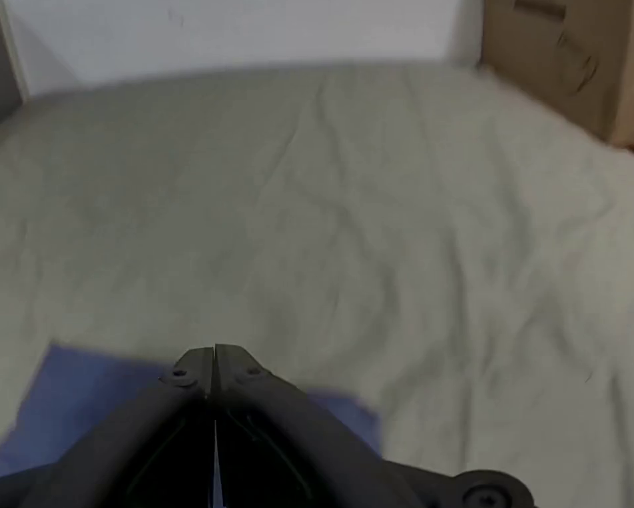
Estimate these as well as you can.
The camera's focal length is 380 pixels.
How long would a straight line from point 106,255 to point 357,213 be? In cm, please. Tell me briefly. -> They're about 26.6 cm apart.
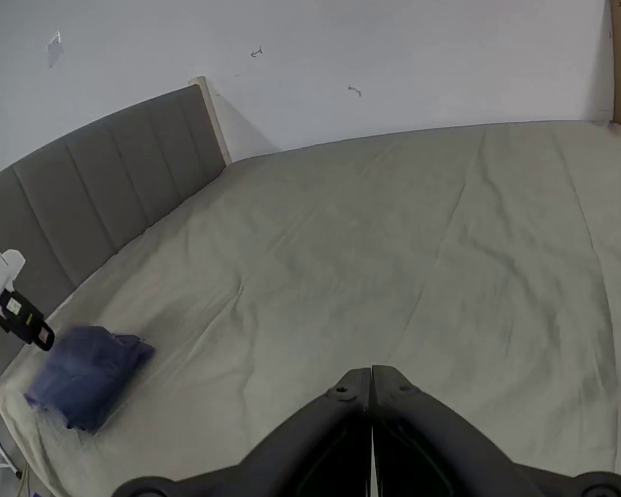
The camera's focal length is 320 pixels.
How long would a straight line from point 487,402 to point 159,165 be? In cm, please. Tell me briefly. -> They're about 106.0 cm apart.
